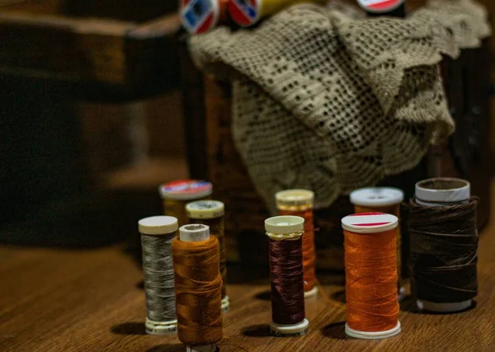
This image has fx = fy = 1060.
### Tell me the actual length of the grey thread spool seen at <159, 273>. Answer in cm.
Measured end to end, the grey thread spool seen at <159, 273> is approximately 6 cm.

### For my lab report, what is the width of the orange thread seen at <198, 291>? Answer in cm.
The width of the orange thread seen at <198, 291> is 2 cm.

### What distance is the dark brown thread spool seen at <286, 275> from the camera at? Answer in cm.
The camera sees the dark brown thread spool seen at <286, 275> at a depth of 48 cm.

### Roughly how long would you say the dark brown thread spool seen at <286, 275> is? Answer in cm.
The length of the dark brown thread spool seen at <286, 275> is about 5 cm.

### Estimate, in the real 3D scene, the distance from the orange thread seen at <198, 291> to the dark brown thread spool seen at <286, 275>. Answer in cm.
As the crow flies, the orange thread seen at <198, 291> to the dark brown thread spool seen at <286, 275> is 4 cm.

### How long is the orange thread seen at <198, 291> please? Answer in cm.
Taking its longest dimension, the orange thread seen at <198, 291> measures about 4 cm.

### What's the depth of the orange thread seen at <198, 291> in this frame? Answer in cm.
From where the picture was taken, the orange thread seen at <198, 291> is about 46 cm away.

